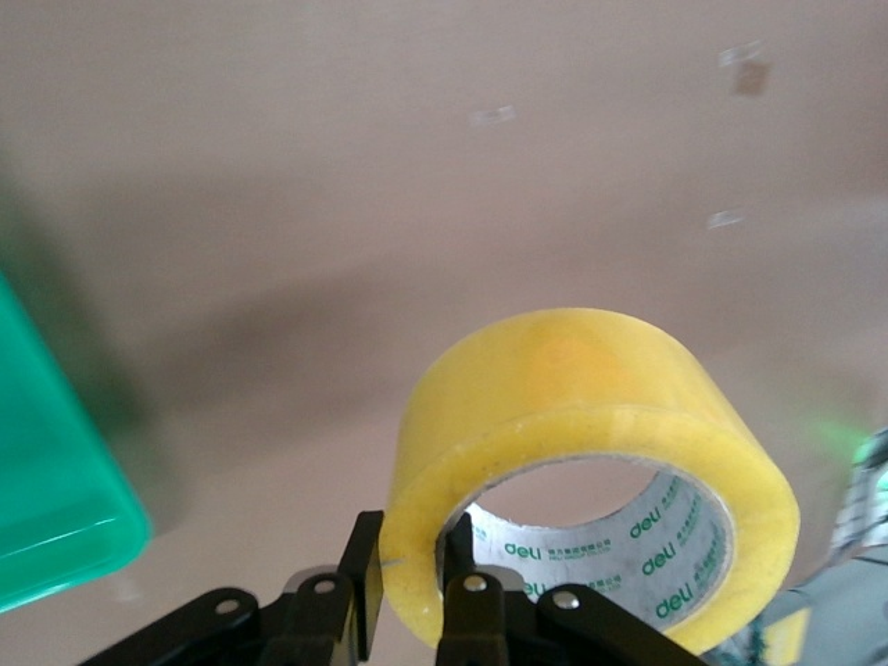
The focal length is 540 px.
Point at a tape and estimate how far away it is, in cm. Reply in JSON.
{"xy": [547, 387], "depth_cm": 12.3}
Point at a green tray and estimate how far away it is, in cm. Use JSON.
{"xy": [72, 516], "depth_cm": 38.4}
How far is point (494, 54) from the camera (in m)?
0.354
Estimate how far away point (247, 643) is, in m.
0.107
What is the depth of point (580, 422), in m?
0.118
